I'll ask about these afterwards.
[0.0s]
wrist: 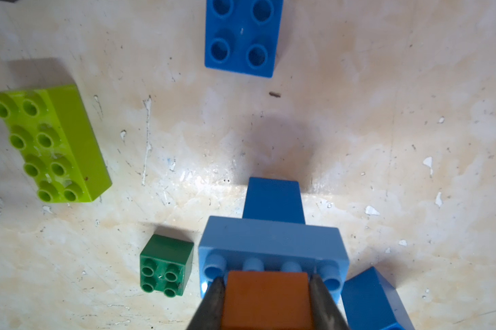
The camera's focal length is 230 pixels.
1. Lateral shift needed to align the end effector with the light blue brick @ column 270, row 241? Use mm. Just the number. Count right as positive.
+2
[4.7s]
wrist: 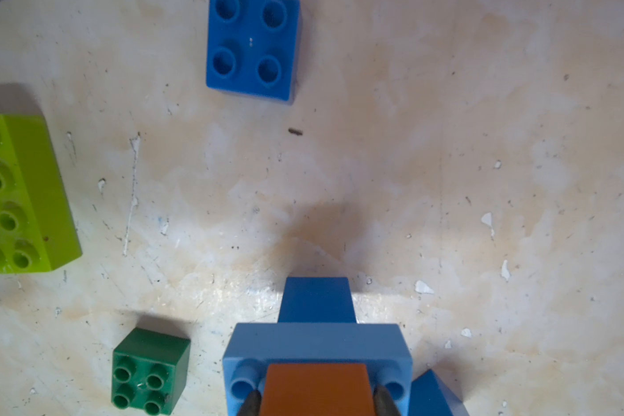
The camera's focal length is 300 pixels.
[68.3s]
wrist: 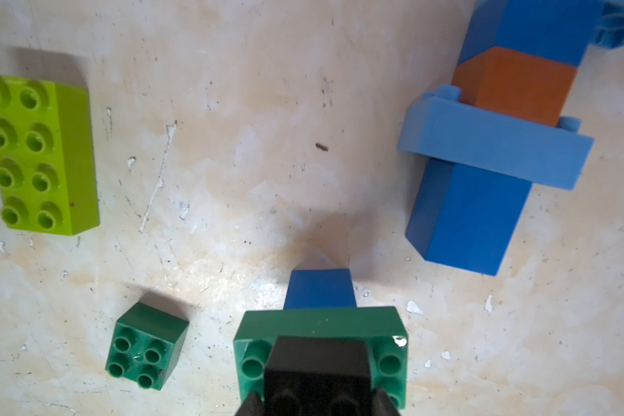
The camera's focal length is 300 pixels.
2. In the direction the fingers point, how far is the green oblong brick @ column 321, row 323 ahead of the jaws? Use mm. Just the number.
22
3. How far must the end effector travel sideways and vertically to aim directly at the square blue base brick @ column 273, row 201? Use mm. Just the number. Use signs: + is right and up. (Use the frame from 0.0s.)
(+4, +9)
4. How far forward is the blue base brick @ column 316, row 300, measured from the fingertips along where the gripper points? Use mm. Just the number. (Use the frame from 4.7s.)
46
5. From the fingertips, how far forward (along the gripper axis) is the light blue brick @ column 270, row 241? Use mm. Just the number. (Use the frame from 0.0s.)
13
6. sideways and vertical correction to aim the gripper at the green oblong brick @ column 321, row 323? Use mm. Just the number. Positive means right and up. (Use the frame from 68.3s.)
(+2, +12)
